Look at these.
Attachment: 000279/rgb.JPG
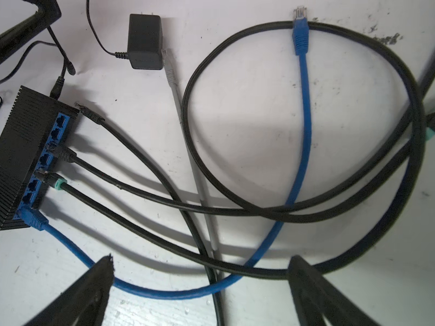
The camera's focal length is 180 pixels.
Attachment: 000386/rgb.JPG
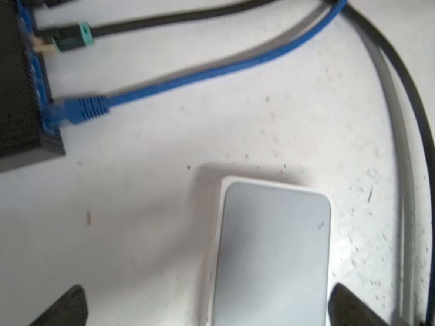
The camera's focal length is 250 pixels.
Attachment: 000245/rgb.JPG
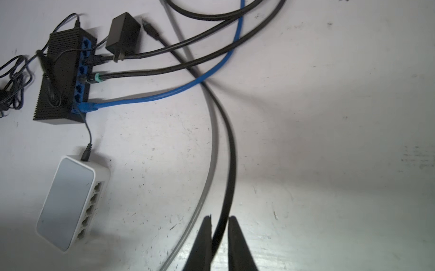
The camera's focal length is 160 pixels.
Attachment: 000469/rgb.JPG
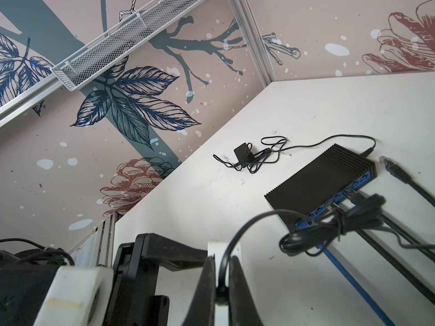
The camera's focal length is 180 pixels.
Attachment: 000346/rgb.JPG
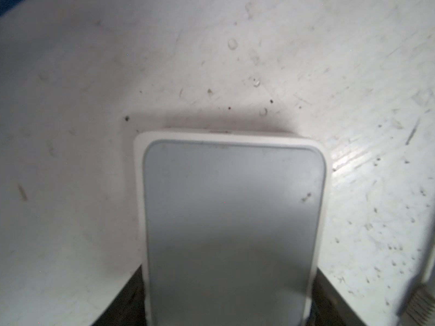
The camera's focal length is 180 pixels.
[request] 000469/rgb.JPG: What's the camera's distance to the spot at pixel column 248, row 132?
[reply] It's about 20.4 in away.
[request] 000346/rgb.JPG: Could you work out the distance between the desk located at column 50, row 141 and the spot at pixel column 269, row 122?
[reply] I'd say 4.0 in.
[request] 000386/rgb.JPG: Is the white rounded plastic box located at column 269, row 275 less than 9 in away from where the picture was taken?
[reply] yes
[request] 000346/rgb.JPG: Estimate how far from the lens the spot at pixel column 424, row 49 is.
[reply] 2.7 in.
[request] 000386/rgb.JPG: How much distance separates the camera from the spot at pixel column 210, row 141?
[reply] Close to 6.6 in.
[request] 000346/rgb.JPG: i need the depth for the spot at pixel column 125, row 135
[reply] I'd estimate 3.4 in.
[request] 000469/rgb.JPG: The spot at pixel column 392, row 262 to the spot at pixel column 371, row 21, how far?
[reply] Around 17.8 in, point to point.
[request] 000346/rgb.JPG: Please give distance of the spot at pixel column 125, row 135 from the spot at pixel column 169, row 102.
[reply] roughly 1.0 in
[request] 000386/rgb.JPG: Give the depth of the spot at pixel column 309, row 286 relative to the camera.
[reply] 5.8 in.
